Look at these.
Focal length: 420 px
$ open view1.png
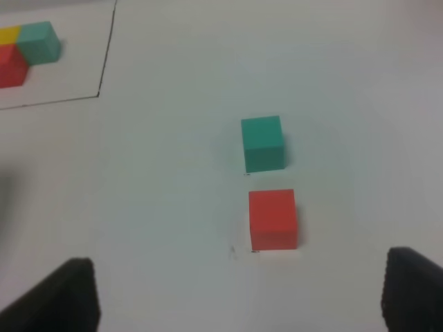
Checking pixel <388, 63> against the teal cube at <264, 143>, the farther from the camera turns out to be pixel <388, 63>.
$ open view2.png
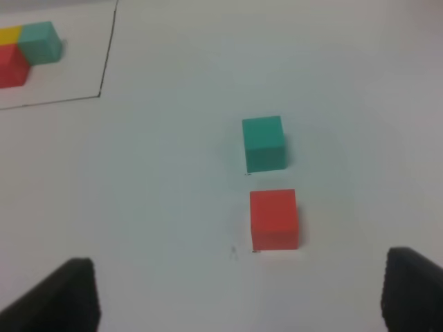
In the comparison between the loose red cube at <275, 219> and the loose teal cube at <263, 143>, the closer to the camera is the loose red cube.
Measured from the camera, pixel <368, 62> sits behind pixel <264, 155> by 98 millimeters.
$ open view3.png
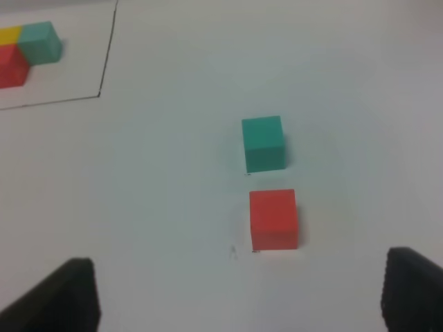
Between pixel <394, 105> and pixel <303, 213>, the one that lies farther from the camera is pixel <394, 105>.
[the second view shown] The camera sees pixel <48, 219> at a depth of 413 millimeters.
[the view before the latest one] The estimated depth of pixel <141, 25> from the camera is 611 millimeters.
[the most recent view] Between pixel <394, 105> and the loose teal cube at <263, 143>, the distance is 161 millimeters.
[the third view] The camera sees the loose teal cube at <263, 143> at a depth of 394 millimeters.
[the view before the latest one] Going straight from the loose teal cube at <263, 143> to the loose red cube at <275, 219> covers 83 millimeters.
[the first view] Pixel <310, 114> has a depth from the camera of 457 millimeters.
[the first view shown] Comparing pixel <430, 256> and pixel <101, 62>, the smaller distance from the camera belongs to pixel <430, 256>.
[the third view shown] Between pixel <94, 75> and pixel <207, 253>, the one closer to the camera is pixel <207, 253>.
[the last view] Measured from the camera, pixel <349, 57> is 508 millimeters away.
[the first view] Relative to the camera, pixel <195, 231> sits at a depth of 385 millimeters.
